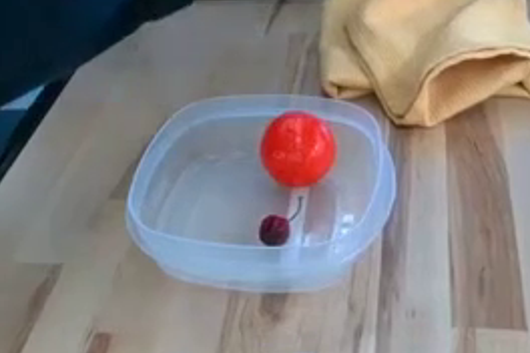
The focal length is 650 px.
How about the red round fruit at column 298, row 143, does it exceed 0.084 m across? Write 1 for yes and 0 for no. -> 0
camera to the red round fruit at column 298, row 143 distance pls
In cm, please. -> 45.6
